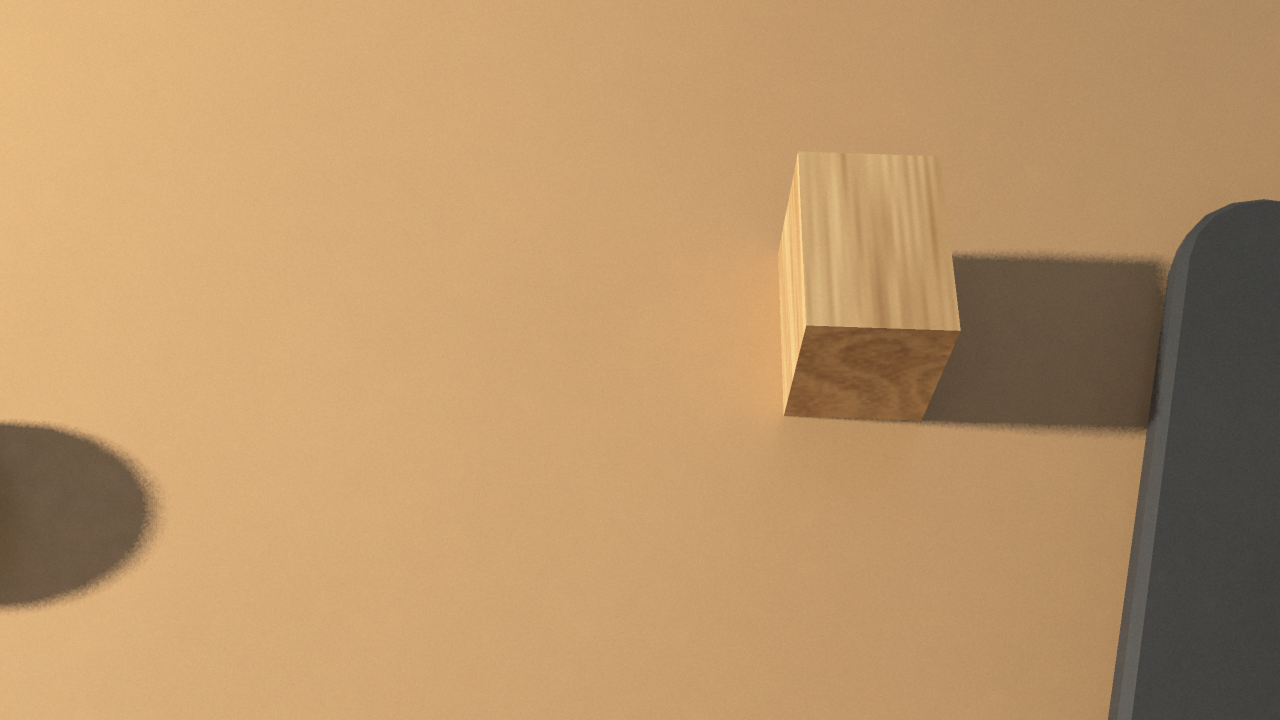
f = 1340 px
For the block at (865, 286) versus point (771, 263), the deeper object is point (771, 263).
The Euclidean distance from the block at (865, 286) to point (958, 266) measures 2.2 inches.
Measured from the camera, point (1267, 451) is 10.9 inches away.
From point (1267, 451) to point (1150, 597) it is 1.8 inches.
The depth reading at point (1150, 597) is 10.2 inches.
